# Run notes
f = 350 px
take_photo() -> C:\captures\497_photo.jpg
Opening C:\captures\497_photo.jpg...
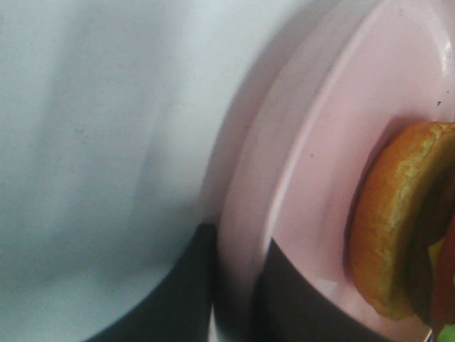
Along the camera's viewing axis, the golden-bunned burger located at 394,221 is 14 centimetres out.
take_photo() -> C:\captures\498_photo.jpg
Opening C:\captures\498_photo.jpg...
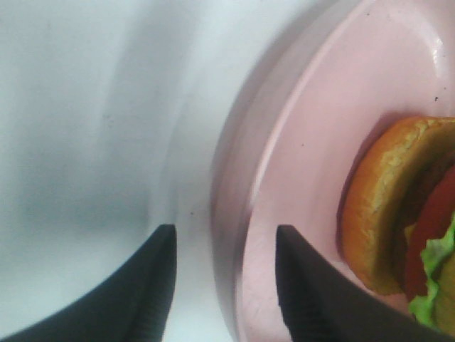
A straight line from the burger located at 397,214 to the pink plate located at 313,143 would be 6 centimetres long.
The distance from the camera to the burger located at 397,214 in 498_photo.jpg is 18 centimetres.
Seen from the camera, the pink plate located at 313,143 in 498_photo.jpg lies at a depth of 17 centimetres.
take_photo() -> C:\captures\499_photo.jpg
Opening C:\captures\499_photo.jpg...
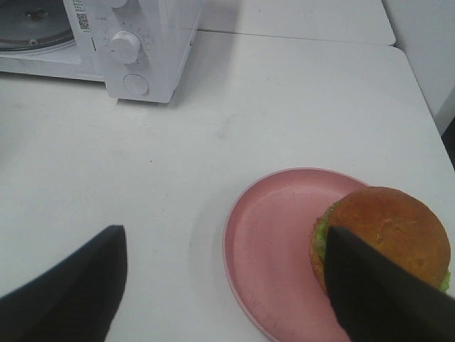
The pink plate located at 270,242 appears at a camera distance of 39 centimetres.
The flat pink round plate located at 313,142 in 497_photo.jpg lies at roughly 13 centimetres from the camera.
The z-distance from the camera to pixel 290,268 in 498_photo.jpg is 10 centimetres.
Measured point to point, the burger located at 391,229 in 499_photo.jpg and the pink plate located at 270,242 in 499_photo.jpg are 13 centimetres apart.
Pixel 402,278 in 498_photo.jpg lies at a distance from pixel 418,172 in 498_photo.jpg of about 5 centimetres.
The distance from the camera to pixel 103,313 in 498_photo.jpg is 7 centimetres.
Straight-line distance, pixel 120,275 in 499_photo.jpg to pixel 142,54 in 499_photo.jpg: 40 centimetres.
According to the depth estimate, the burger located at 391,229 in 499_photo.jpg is 29 centimetres from the camera.
